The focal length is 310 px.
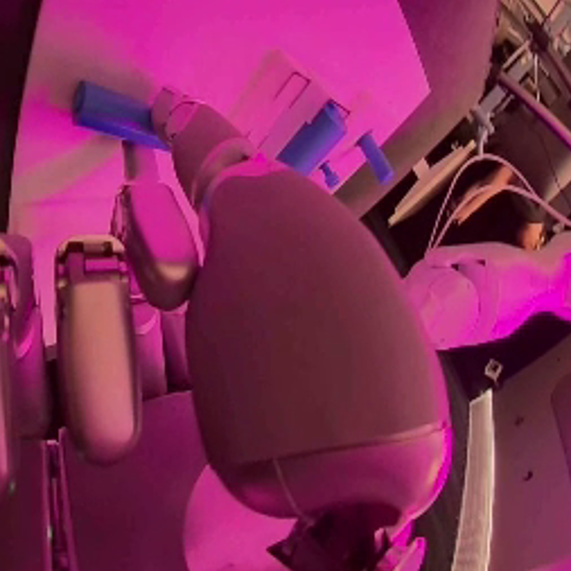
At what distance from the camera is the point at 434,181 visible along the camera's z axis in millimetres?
1591

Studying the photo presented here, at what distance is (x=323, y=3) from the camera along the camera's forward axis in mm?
125

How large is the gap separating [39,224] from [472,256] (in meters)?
0.49

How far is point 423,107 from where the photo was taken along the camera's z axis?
1.214 feet

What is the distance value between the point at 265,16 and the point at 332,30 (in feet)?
0.17

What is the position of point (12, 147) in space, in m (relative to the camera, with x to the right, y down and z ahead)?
(-0.109, -0.041, 0.083)

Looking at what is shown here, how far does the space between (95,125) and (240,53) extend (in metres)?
0.07

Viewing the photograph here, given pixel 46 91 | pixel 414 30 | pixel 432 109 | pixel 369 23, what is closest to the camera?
pixel 46 91

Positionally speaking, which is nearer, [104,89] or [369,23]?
[104,89]

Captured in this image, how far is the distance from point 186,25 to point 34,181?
0.09 meters

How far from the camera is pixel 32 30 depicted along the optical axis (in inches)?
2.25

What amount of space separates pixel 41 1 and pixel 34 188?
7.7cm

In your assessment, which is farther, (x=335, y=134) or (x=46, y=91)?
(x=335, y=134)

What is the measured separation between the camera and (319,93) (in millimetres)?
157

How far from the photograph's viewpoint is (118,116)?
9.5 centimetres

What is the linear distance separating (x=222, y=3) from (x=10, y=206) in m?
0.12

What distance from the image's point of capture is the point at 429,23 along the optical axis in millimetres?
205

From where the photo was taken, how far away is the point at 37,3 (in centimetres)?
5.2

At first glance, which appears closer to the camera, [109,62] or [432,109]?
[109,62]

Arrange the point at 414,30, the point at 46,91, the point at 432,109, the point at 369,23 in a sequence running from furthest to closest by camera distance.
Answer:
the point at 432,109 → the point at 414,30 → the point at 369,23 → the point at 46,91

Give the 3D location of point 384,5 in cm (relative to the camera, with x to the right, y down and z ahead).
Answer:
(7.0, -13.3, 15.3)

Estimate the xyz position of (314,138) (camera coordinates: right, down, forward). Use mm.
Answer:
(20, -70, 176)

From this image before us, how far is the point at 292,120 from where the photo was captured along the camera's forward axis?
6.55 inches
